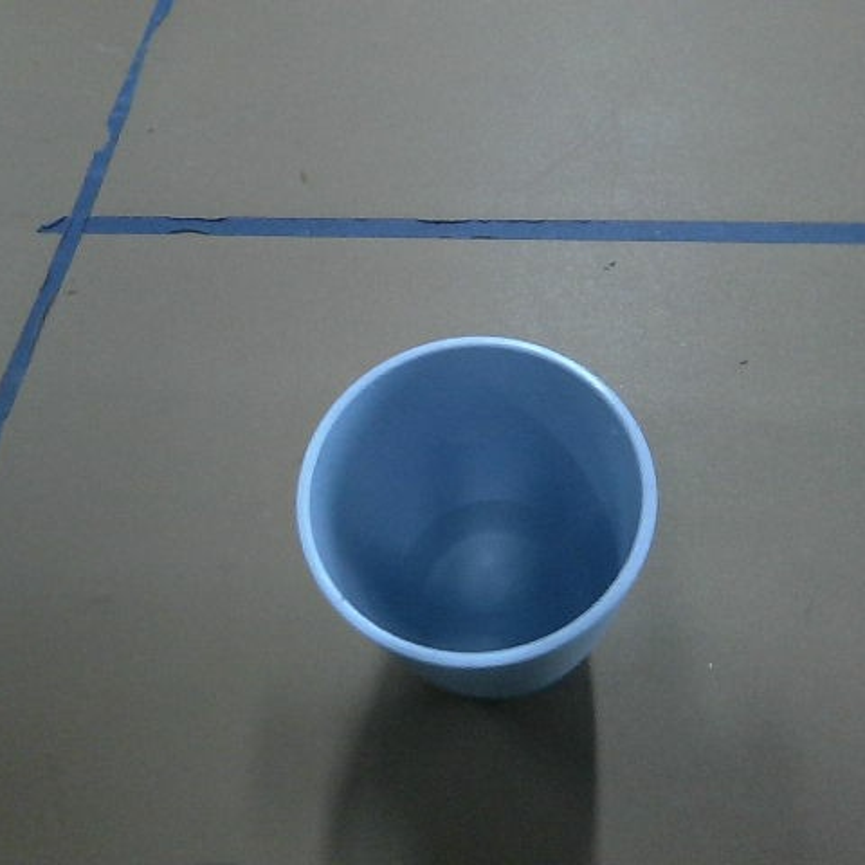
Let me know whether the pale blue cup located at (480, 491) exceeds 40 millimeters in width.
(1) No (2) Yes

(2) Yes

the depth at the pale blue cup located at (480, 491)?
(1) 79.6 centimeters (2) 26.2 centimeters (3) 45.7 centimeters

(2) 26.2 centimeters

